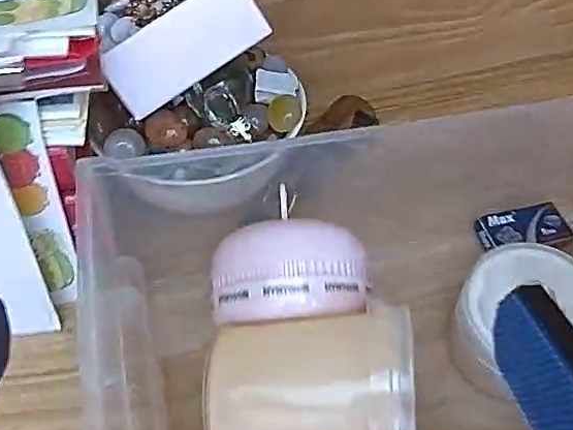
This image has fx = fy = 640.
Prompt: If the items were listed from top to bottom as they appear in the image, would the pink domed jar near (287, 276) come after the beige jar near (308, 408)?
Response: no

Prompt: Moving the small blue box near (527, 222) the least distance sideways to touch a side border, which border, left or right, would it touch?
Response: right

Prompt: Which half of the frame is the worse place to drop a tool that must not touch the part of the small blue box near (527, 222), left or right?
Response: right

